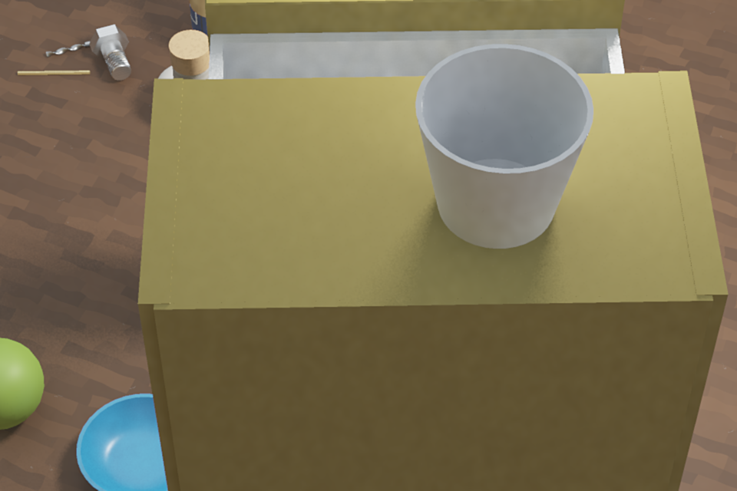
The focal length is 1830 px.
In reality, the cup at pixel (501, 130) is 0.09m wide.
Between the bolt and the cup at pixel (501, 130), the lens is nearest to the cup.
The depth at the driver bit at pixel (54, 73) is 1.73m.
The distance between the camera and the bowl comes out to 1.46m.
